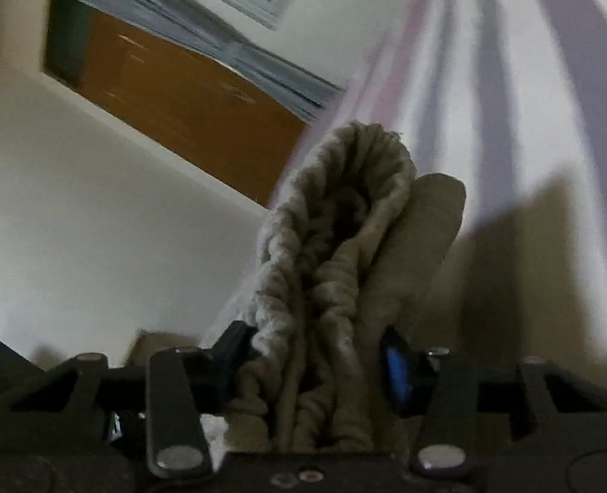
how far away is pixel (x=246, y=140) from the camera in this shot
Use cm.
It's roughly 230 cm from the lens.

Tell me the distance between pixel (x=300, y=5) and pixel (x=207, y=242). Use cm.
It's about 139 cm.

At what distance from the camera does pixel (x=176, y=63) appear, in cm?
I'd say 205 cm.

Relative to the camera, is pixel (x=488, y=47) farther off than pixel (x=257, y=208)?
no

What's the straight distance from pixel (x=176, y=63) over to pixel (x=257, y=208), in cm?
approx 100 cm

